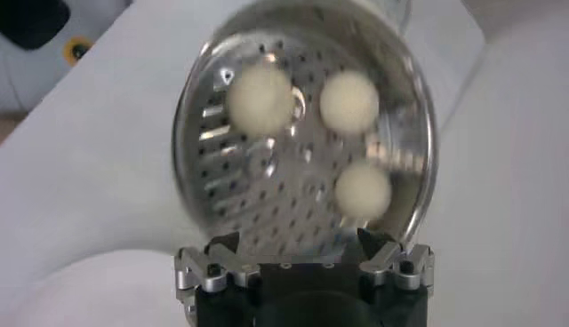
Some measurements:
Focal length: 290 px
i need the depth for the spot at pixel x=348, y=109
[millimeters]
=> approx. 343 mm
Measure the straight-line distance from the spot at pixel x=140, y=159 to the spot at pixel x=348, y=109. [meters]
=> approx. 0.297 m
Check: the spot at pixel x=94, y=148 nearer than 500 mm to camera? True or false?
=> true
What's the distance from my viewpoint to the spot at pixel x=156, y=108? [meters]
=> approx. 0.427 m
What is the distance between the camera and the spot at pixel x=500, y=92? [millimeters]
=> approx. 610 mm
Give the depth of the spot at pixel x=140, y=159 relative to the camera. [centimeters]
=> approx. 41.9 cm
